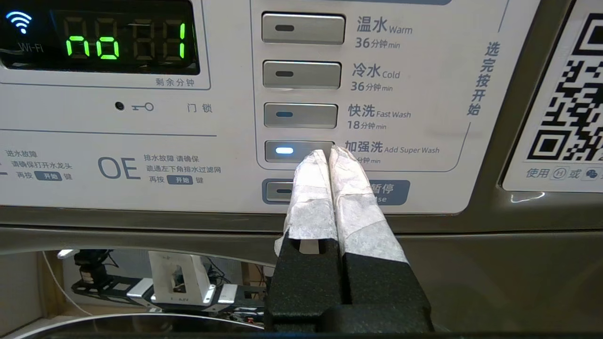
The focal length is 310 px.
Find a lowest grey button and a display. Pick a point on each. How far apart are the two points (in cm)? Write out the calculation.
Lowest grey button: pixel (288, 74), depth ≈ 11.9 cm
Display: pixel (107, 36), depth ≈ 11.2 cm
Gap across the image ≈ 6.7 cm
Depth gap = 11.9 − 11.2 = 0.7 cm
Distance = √(gap across the image² + depth gap²) = √(6.7² + 0.7²) = 6.7 cm
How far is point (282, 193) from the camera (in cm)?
14.4
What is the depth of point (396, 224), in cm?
16.0
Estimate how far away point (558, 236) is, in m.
0.17
